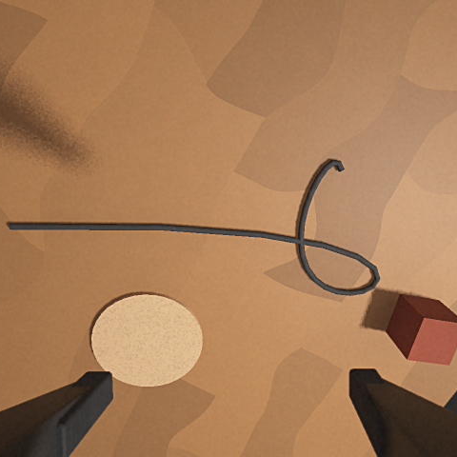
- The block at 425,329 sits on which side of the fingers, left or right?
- Confirmed: right.
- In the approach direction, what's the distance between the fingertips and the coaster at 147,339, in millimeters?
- Roughly 181 mm.
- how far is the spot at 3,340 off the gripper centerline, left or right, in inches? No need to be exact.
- Around 8 in left.
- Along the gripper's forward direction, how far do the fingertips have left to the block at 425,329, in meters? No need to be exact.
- The block at 425,329: 0.17 m.
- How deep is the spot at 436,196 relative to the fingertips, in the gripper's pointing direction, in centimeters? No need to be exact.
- 18 cm.
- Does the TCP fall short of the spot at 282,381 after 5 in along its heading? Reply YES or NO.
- YES
